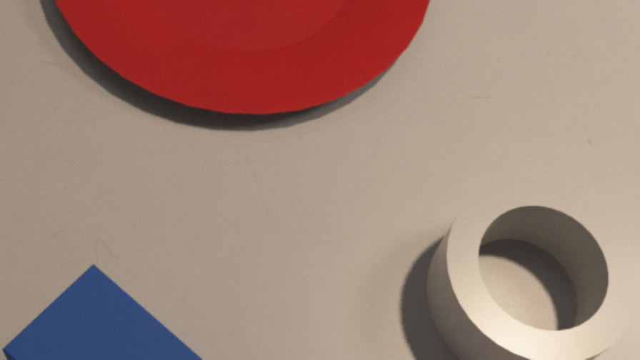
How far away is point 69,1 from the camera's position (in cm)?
62.5

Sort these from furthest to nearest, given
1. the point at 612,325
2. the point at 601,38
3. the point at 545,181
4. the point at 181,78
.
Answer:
1. the point at 601,38
2. the point at 181,78
3. the point at 545,181
4. the point at 612,325

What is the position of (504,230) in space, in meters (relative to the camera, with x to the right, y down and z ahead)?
(0.113, 0.031, 0.592)

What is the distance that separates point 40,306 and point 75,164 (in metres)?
0.09

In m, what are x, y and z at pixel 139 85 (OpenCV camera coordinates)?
(-0.112, -0.059, 0.602)

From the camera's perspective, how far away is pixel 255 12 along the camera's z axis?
0.66 metres

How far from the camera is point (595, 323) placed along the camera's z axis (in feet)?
1.75

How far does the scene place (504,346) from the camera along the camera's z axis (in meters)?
0.52

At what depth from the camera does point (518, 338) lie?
0.53 meters

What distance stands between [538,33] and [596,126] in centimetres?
8.0

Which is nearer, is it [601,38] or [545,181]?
[545,181]

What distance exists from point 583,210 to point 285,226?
177 mm

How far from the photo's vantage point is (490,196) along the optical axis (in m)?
0.56

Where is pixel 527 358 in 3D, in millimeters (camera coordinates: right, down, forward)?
(111, 96, 520)

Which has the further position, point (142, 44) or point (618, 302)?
point (142, 44)

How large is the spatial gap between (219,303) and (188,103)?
127 millimetres

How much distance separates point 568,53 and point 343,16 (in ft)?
0.53

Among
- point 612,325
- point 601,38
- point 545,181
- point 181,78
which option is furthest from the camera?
point 601,38

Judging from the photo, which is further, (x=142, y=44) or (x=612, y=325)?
(x=142, y=44)

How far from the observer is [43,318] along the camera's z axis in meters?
0.46

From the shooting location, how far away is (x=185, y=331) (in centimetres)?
55.1

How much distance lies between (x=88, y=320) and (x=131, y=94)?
0.650 feet

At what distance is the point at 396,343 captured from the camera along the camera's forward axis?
1.853ft
